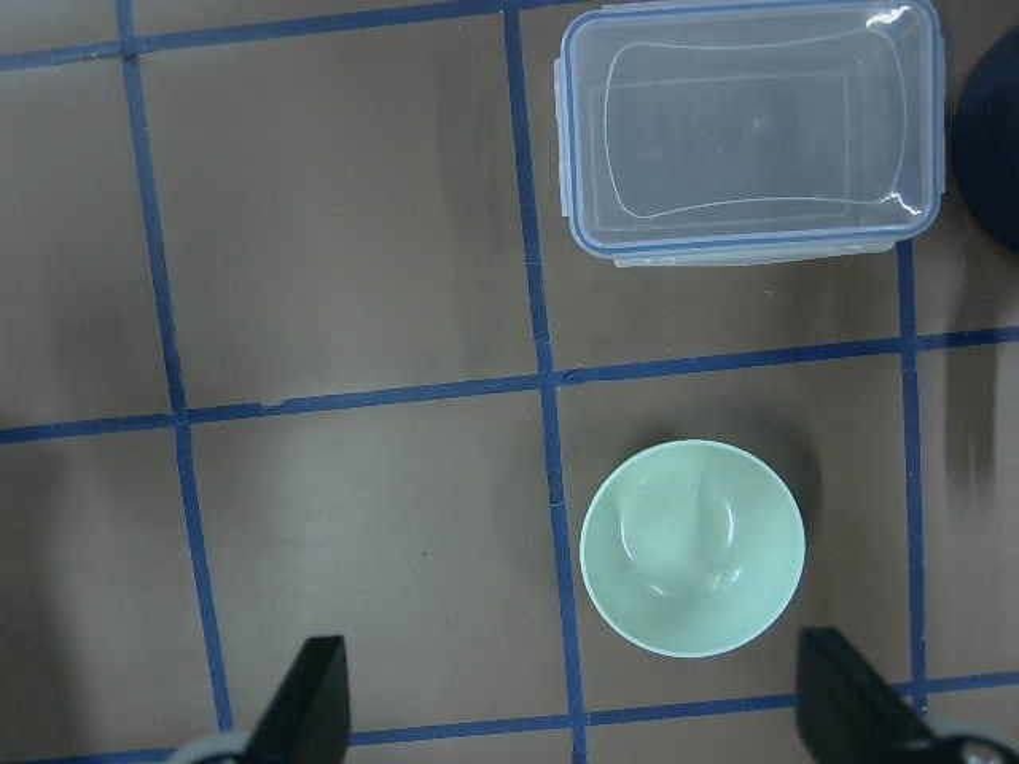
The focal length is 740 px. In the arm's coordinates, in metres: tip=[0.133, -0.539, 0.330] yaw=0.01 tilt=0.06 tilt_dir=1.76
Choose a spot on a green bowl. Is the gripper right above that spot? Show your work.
Green bowl: at (691, 537)
Where the gripper would land: (538, 443)
Gap right in the picture ≈ 0.101 m
Gap up in the picture ≈ -0.066 m
Picture right, in the arm's axes = (cos(yaw), sin(yaw)) = (cos(0.01), sin(0.01)) = (1.000, 0.010)
Picture up, in the arm's axes = (-sin(yaw), cos(yaw)) = (-0.010, 1.000)
Move = gap right × picture right + gap up × picture up = 0.101 × (1.000, 0.010) + (-0.066) × (-0.010, 1.000) = (0.102, -0.065) m
New position = tip + move = (0.133, -0.539) + (0.102, -0.065) = (0.235, -0.604) m
Distance to move = √(0.102² + (-0.065)²) = 0.121 m
Lined up (within 0.02 m)? 0.121 ≥ 0.02, so no
